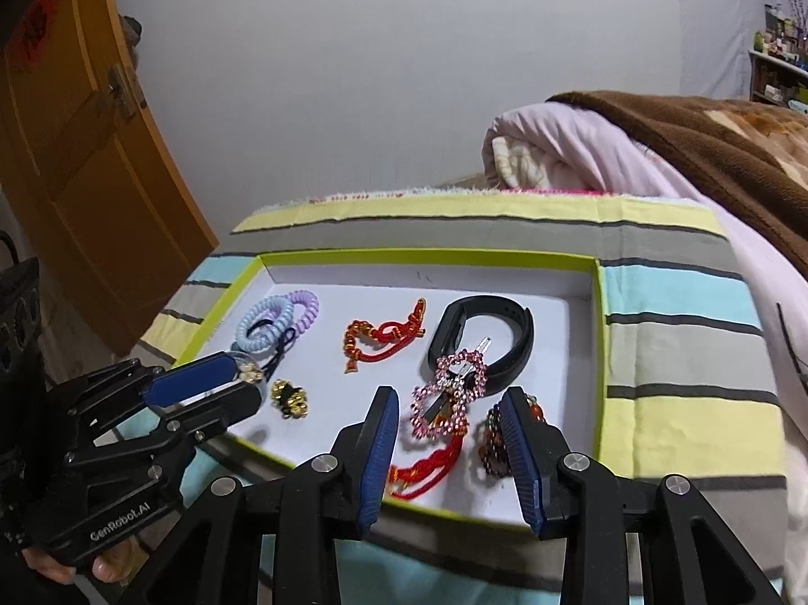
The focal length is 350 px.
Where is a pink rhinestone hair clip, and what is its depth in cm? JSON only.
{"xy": [448, 383], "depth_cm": 15.9}
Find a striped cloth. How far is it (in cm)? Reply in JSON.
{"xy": [432, 588], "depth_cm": 11.8}
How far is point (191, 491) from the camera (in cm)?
16.4
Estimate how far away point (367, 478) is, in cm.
7.3
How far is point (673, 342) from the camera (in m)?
0.17
